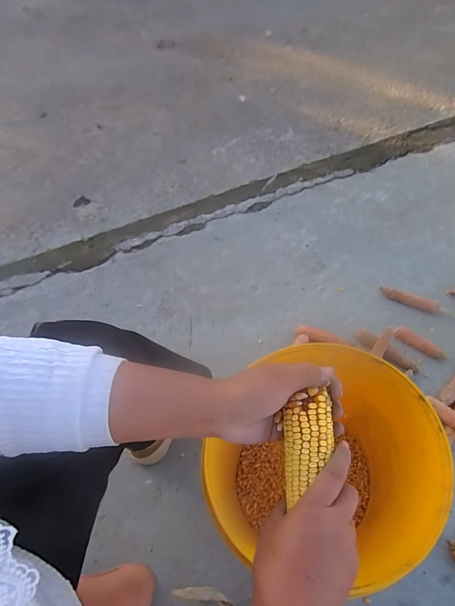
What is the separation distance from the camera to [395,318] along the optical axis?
2.700 feet

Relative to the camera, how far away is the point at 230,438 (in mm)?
279

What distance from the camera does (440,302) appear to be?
0.83 m

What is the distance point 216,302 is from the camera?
901 mm

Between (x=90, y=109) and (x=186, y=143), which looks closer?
(x=186, y=143)

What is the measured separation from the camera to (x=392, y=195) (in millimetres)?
1079

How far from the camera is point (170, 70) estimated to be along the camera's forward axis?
1.52m

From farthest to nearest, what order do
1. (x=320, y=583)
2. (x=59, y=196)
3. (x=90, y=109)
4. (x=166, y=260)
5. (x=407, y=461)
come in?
(x=90, y=109) → (x=59, y=196) → (x=166, y=260) → (x=407, y=461) → (x=320, y=583)

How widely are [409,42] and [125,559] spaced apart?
2.08 m

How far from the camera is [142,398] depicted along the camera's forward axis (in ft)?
0.89

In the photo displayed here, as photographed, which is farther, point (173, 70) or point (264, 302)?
point (173, 70)

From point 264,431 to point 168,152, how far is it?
1.16 m

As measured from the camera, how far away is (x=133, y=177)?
47.45 inches

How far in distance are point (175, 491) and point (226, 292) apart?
0.51m

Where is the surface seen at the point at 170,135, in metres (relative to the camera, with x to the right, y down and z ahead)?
(-0.168, -0.521, 1.309)

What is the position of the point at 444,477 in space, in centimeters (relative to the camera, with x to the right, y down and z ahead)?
(25.7, 20.8, 32.4)

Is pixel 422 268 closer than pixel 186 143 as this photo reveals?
Yes

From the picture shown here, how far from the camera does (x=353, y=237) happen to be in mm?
997

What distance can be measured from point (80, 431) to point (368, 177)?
3.781 ft

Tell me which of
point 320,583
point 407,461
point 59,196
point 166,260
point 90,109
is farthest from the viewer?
point 90,109

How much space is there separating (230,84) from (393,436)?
4.609ft

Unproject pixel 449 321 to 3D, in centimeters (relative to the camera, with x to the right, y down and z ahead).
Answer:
(58.2, 6.0, 80.2)

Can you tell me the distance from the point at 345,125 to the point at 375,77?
0.29m
